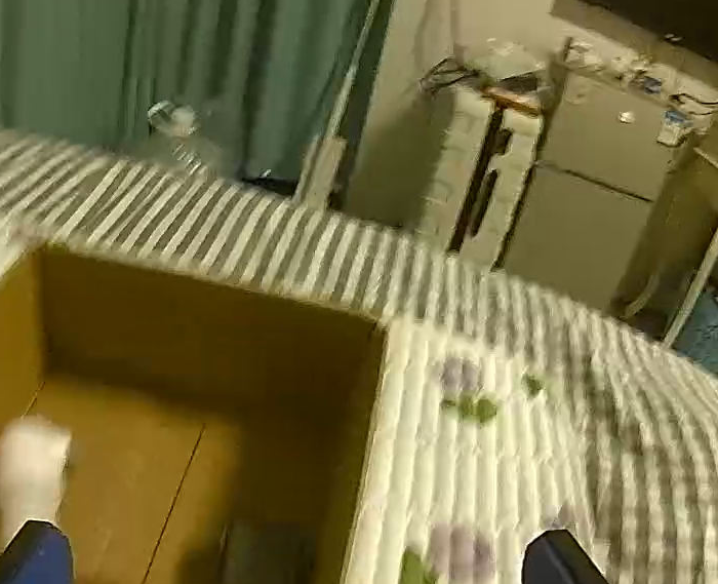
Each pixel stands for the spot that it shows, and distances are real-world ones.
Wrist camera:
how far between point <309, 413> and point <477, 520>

13.0 centimeters.

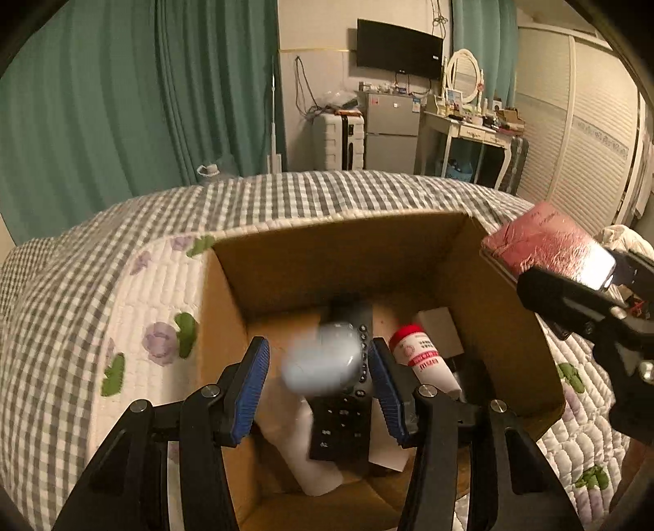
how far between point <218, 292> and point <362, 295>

14.6 centimeters.

